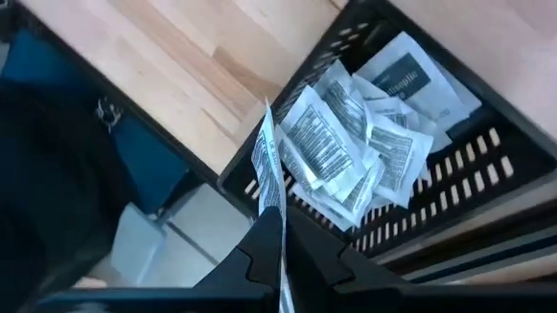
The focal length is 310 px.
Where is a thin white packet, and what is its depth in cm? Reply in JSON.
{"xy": [401, 70], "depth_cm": 16.6}
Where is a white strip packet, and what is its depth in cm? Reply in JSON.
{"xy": [404, 145], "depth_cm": 16.3}
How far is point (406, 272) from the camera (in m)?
0.238
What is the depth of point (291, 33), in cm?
19.5
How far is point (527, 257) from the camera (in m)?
0.190
